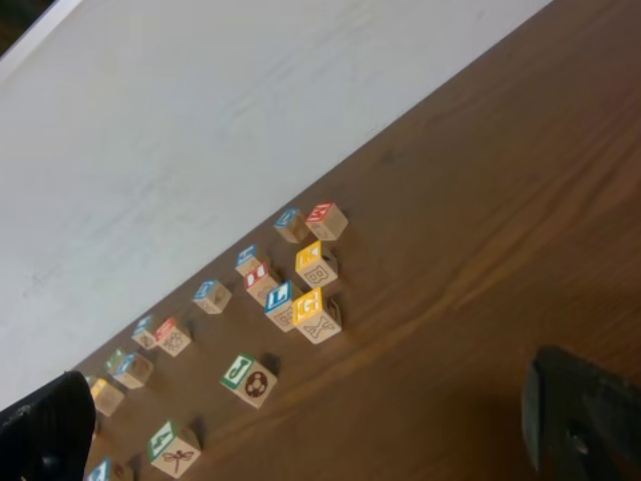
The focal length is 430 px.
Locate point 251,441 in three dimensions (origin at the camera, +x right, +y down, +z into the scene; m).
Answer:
(-0.054, 0.158, 0.337)

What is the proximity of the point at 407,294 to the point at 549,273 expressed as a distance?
0.103m

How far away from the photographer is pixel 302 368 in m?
0.362

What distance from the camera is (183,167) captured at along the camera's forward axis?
22.72 inches

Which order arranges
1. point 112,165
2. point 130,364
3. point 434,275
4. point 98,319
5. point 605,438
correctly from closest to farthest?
point 605,438 < point 434,275 < point 130,364 < point 112,165 < point 98,319

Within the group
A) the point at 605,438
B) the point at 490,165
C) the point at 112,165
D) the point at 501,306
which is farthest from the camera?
the point at 112,165

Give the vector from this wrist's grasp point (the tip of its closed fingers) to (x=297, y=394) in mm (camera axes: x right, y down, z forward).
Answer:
(-13, 88, 249)

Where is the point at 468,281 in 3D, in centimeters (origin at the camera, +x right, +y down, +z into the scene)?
(10.7, 3.0, 32.1)

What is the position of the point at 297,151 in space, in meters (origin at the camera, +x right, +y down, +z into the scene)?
(-0.033, -0.122, 0.595)

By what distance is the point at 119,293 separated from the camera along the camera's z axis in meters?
0.653

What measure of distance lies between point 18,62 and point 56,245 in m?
0.245

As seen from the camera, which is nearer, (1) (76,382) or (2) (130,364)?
(1) (76,382)

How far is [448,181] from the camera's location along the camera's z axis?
16.82 inches

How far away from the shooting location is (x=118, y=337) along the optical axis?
0.670 meters

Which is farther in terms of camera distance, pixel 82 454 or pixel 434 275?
pixel 434 275

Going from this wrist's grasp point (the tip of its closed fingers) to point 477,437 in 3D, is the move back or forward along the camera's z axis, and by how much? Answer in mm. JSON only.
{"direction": "forward", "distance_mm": 143}

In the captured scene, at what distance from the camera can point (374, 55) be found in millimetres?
554

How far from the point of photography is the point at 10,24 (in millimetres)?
1341

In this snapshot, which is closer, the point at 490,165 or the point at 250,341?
the point at 490,165

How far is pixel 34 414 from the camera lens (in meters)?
0.070

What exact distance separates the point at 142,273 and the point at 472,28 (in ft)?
1.871

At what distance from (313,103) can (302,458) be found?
1.399ft

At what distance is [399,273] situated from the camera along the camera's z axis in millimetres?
373

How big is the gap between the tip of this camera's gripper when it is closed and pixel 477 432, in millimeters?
185

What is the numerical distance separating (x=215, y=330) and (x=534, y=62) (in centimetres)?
46.5

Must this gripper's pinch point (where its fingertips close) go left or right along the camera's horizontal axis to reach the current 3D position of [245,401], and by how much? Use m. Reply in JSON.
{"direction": "left", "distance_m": 0.061}

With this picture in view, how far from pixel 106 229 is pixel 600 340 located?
584 millimetres
